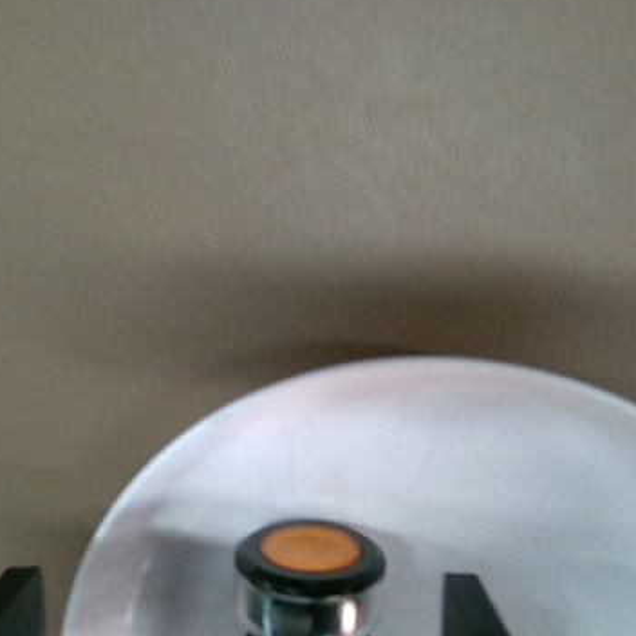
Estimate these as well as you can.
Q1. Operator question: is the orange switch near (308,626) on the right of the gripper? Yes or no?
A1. Yes

